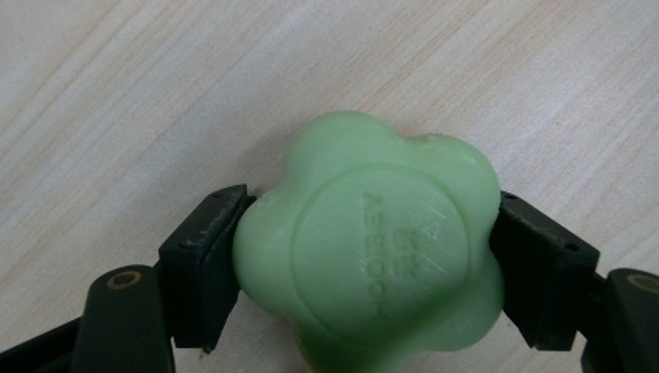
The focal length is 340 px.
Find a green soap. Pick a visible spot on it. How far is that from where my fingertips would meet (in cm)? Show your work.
Where the fingertips would meet: pixel (358, 209), depth ≈ 11.4 cm
Green soap: pixel (364, 260), depth ≈ 7.0 cm
Ahead = object depth - fingertip depth = 7.0 - 11.4 = -4.4 cm
Right of the fingertips ≈ -0.2 cm
Down from the fingertips ≈ 0.8 cm
Straight-line distance = sqrt(ahead^2 + right^2 + down^2) = sqrt((-4.4)^2 + (-0.2)^2 + 0.8^2) = 4.5 cm
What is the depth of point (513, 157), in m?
0.109
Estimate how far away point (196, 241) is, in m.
0.067
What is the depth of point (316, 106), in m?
0.106
